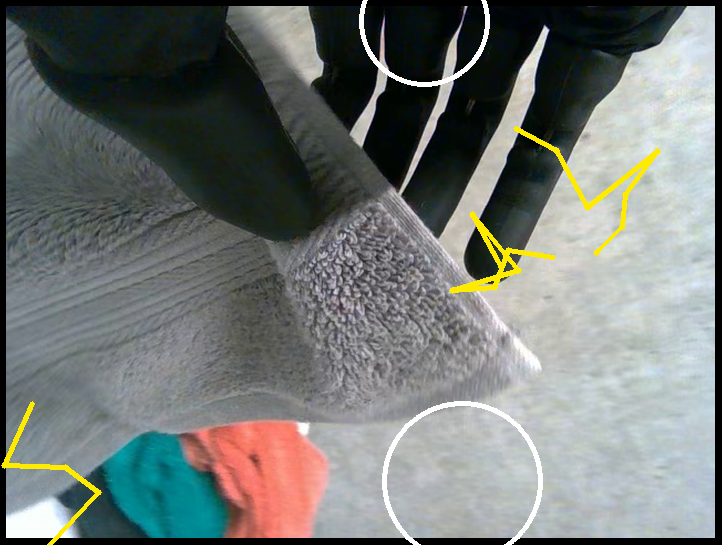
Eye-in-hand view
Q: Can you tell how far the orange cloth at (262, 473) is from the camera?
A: About 35 cm.
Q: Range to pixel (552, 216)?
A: About 66 cm.
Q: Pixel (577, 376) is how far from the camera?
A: About 71 cm.
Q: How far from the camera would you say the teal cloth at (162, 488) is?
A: About 34 cm.
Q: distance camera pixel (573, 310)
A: About 69 cm.
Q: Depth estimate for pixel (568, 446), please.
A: About 73 cm.
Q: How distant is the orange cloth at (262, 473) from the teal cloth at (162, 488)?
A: About 8 cm.
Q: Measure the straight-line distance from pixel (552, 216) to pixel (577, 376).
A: About 27 cm.
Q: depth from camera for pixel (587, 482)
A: About 74 cm.
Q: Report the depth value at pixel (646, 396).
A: About 69 cm.
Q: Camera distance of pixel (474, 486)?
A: About 78 cm.
